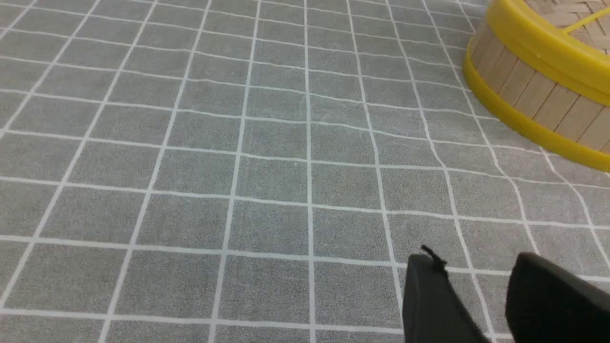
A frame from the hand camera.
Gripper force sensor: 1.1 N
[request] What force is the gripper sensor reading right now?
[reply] The gripper force sensor reads 1.1 N.
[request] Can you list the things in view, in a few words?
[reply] Checked grey cloth, yellow-rimmed basket, black gripper fingers
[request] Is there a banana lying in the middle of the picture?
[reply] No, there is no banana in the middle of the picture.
[request] What's the z-distance of the basket seen at 533,95 from the camera? No need to be exact. Tell me briefly.
[reply] 34 cm, roughly.
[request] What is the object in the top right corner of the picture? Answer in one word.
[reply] Basket
[request] How far are the basket seen at 533,95 and the point at 415,38 from each other? No need to be exact. Tell me briefly.
[reply] ~15 cm
